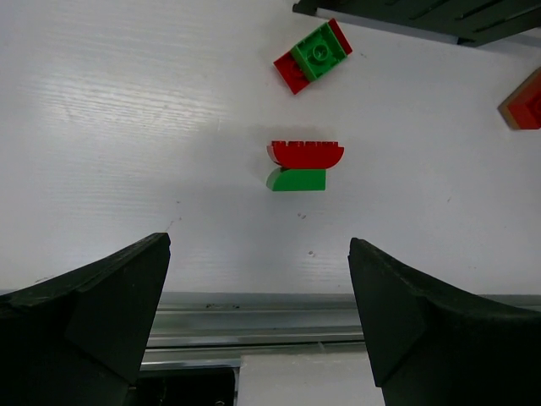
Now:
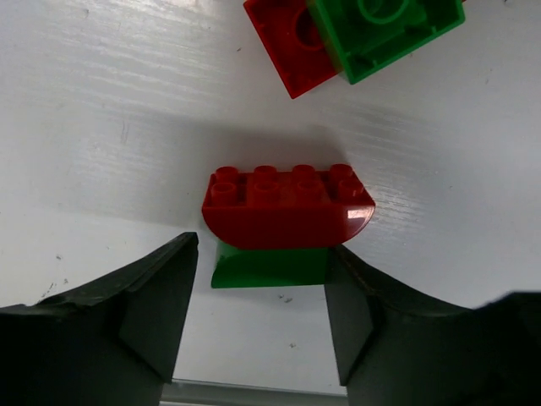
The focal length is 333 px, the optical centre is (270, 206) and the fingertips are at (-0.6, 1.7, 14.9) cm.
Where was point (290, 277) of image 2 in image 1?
[309, 185]
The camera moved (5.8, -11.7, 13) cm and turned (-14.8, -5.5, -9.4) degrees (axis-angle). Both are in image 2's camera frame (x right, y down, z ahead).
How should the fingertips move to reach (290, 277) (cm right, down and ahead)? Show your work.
In image 1: (309, 185)
Lens distortion: small
Without the rotation = (309, 185) rotated by (14.8, 5.5, 9.4) degrees = (355, 104)
Parallax in y = 104 − 277 = -173 px
Pixels from centre = 104 − 206 = -102 px
Depth = (focal length × move down − pixels from centre × move ahead) ÷ parallax = (333 × (-11.7) − (-102) × 13) ÷ (-173) = (-3896.1 − (-1326)) ÷ (-173) = -2570.1 ÷ (-173) = 14.9 cm
Right of the camera = (x − centre x) × depth ÷ focal length = (290 − 270) × 14.9 ÷ 333 = 0.9 cm
Down from the camera = (y − centre y) × depth ÷ focal length = (277 − 206) × 14.9 ÷ 333 = 3.2 cm
Offset = (right, down, depth) − fingertips = (0.9, 3.2, 14.9) − (-0.6, 1.7, 14.9) = (1.5, 1.5, 0.0) cm
If I closed now, would that point be between the fingertips? yes
